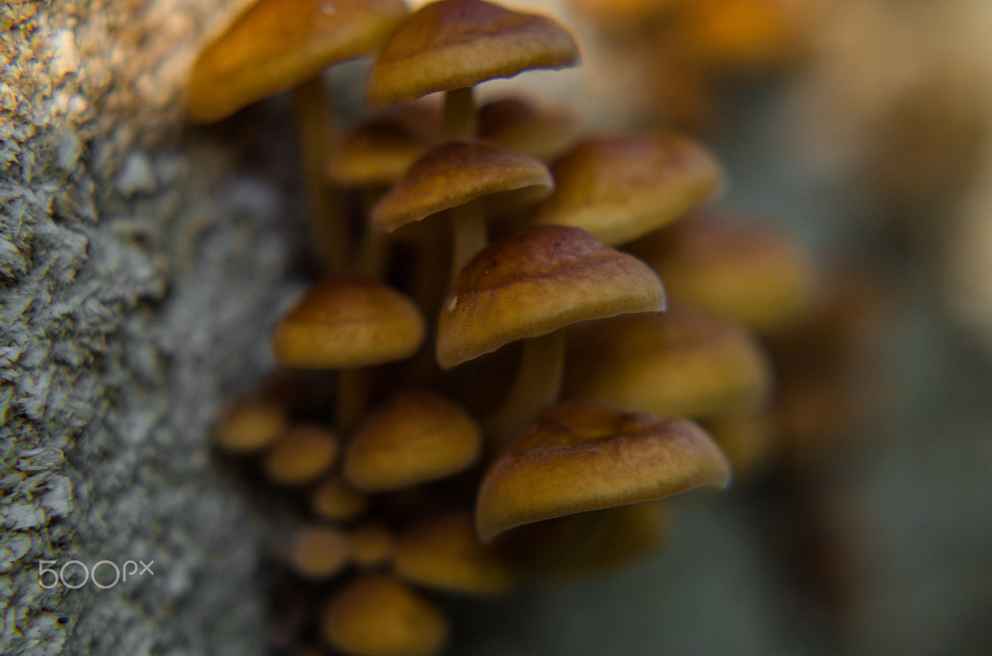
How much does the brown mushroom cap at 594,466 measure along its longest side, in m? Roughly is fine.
Around 0.03m
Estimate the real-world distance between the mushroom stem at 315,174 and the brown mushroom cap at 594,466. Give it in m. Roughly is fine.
Around 0.06m
